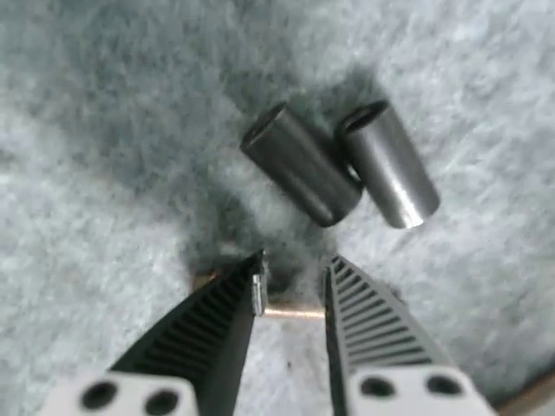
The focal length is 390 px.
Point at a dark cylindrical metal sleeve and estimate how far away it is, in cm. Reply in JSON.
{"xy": [286, 149], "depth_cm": 10.8}
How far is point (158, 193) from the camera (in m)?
0.119
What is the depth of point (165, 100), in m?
0.111
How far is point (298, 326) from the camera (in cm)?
14.1
